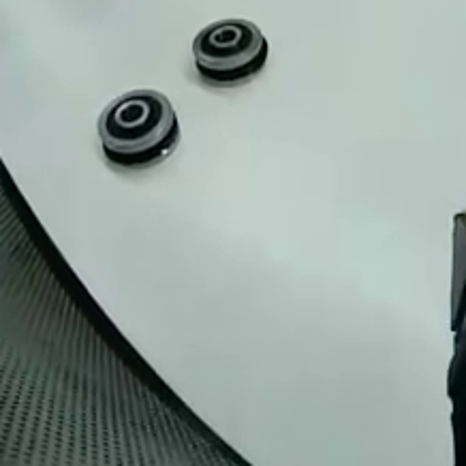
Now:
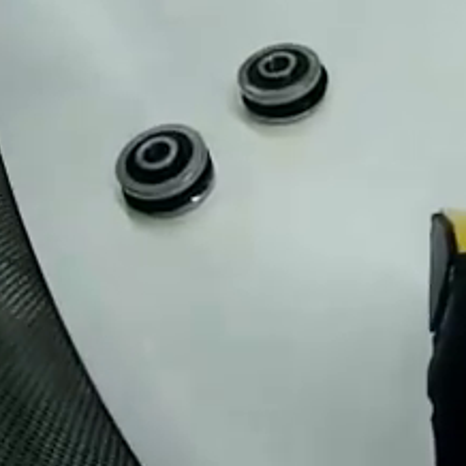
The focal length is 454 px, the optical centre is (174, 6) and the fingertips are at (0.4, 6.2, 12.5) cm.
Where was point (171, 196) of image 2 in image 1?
[145, 149]
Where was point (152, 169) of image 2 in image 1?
[128, 127]
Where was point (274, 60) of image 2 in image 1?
[223, 33]
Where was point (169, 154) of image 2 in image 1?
[142, 115]
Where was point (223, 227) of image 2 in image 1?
[193, 179]
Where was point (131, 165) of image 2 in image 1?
[110, 124]
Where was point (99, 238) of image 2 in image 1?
[87, 189]
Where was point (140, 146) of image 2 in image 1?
[117, 108]
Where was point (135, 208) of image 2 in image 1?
[114, 160]
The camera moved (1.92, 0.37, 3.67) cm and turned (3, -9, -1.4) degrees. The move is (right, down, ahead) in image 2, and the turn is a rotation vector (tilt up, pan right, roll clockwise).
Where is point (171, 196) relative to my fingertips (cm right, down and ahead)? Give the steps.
Match in image 1: (145, 149)
Lens distortion: significant, but it mostly cancels in the depth
With the camera's turn undone = (145, 149) rotated by (-3, 9, 1.4) degrees = (213, 176)
Parallax in x = 213 - 171 = 42 px
Pixels from centre = 213 - 174 = 39 px
Depth = (focal length · move right - pixels from centre · move ahead) / parallax = (454 · 1.92 - 39 · 3.67) / 42 = (871.68 - 143.13) / 42 = 728.55 / 42 = 17.3 cm
Right of the camera ≈ -0.1 cm
Down from the camera ≈ 7.8 cm
Offset = (right, down, depth) - fingertips = (-0.1, 7.8, 17.3) - (0.4, 6.2, 12.5) = (-0.5, 1.6, 4.8) cm
Between the fingers? no
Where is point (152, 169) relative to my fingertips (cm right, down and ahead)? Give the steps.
Match in image 1: (128, 127)
Lens distortion: small
With the camera's turn undone = (128, 127) rotated by (-3, 9, 1.4) degrees = (196, 152)
Parallax in x = 196 - 152 = 44 px
Pixels from centre = 196 - 174 = 22 px
Depth = (focal length · move right - pixels from centre · move ahead) / parallax = (454 · 1.92 - 22 · 3.67) / 44 = (871.68 - 80.74) / 44 = 790.94 / 44 = 18.0 cm
Right of the camera ≈ -0.9 cm
Down from the camera ≈ 6.8 cm
Offset = (right, down, depth) - fingertips = (-0.9, 6.8, 18.0) - (0.4, 6.2, 12.5) = (-1.3, 0.6, 5.5) cm
Between the fingers? no
